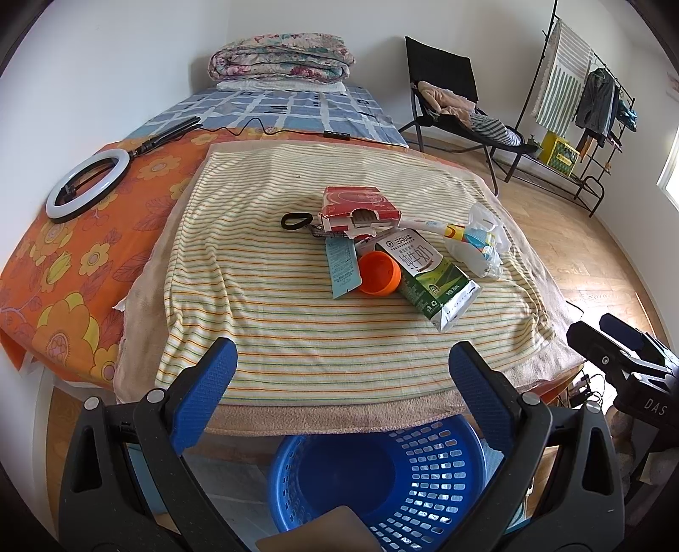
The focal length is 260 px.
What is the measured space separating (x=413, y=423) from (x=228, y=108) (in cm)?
103.4

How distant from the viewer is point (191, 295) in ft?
0.773

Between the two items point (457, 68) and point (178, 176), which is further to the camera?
point (457, 68)

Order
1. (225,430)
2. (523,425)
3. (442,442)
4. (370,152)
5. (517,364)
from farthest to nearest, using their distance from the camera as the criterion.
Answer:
(370,152) → (442,442) → (517,364) → (225,430) → (523,425)

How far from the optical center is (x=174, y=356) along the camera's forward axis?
0.194 m

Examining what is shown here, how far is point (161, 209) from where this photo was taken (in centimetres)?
34.2

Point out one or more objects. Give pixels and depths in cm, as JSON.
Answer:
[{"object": "blue basket", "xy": [441, 459], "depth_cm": 28.2}]

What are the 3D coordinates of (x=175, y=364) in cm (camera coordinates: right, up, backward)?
(-14.6, -8.6, -18.8)

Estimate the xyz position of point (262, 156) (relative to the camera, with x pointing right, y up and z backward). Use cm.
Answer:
(-14.3, 20.5, -43.6)

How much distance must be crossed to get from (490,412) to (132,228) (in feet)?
1.495

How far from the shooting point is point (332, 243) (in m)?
0.319

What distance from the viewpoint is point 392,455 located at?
399 mm

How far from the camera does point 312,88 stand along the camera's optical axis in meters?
1.107

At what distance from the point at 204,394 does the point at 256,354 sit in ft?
0.506

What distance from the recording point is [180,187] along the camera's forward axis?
38.5 centimetres

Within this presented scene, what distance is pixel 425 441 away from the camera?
0.317 meters

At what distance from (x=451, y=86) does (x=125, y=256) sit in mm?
1824

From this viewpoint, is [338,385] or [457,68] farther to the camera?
[457,68]
